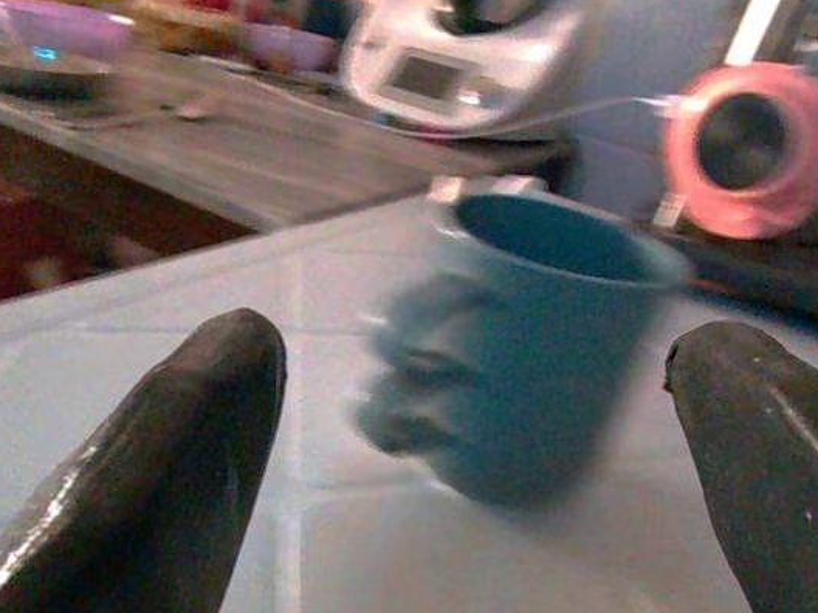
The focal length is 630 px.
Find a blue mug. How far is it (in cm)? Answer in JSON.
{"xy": [508, 352], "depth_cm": 17.5}
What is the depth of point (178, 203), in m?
0.466
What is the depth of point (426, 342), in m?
0.178
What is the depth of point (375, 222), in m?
0.460
